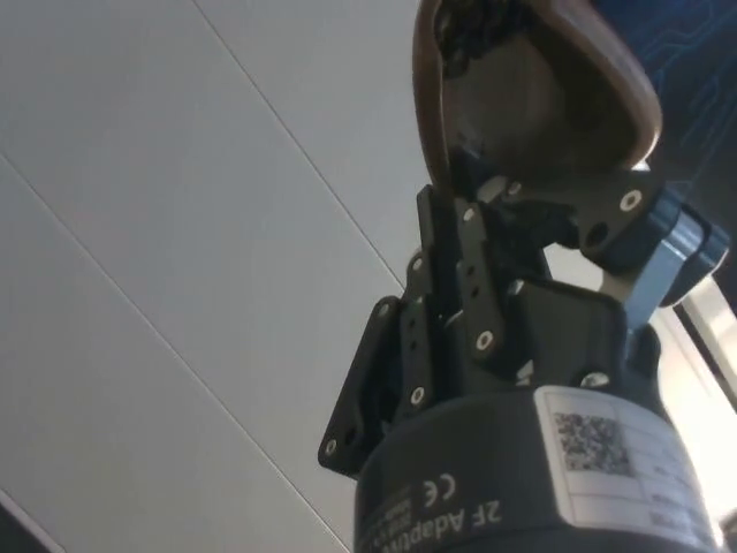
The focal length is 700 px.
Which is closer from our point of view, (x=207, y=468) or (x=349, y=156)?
(x=349, y=156)

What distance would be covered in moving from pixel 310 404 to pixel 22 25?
788 mm

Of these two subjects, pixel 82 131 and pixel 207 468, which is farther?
pixel 207 468

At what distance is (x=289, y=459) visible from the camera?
1330 mm

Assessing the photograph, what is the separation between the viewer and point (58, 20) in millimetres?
1111

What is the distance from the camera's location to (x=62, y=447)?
1307mm

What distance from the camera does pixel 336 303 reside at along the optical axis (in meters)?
1.25

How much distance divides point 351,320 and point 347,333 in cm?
2.5

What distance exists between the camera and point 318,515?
1.38 metres

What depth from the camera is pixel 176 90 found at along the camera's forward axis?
1157 millimetres

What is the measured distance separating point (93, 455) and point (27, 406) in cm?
14.9

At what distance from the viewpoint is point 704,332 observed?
4.987 feet

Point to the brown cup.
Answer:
(536,86)

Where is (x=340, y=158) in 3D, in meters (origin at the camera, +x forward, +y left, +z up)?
(1.190, 0.052, 0.222)

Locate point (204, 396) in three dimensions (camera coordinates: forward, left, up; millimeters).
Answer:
(1306, 309, -201)

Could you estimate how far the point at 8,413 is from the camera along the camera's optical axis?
4.200ft

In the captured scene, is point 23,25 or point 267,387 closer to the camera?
point 23,25

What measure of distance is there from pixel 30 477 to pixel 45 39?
77.9 cm
